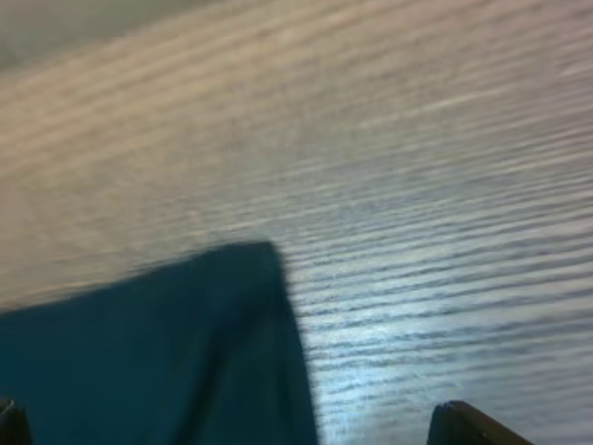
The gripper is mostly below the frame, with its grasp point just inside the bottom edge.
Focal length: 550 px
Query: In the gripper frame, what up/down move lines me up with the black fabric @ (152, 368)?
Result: Down 0.058 m.
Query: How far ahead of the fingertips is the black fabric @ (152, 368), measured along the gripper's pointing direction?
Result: 0.088 m.
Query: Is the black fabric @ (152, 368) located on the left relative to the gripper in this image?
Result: Yes.
